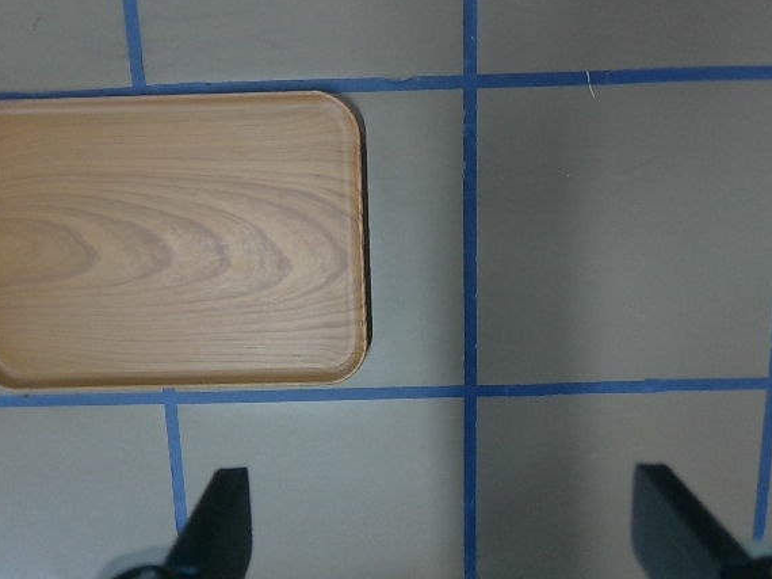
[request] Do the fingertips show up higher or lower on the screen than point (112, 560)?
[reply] Higher.
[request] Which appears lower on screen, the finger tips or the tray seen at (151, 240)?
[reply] The finger tips.
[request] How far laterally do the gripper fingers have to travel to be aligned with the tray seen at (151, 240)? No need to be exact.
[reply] Left: 20 centimetres.
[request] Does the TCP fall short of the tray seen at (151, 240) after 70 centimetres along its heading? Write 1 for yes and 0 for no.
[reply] 0
